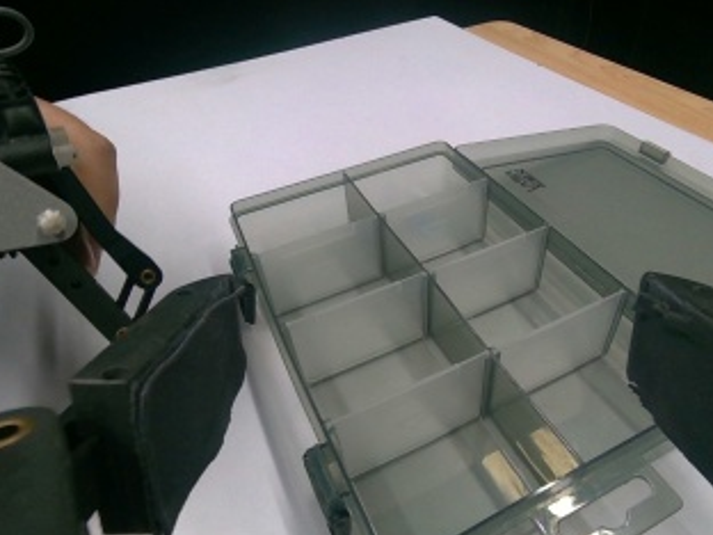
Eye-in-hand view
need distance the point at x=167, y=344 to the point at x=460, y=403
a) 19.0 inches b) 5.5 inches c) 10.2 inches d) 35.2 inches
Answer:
b)
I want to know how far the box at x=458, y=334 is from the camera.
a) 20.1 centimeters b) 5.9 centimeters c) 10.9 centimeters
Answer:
a)
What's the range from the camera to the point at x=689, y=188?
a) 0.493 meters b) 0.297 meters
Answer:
b)
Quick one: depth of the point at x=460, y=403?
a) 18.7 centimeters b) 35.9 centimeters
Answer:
a)
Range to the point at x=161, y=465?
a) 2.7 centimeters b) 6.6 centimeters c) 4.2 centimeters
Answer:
b)
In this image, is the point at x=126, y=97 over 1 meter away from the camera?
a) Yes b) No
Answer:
b)
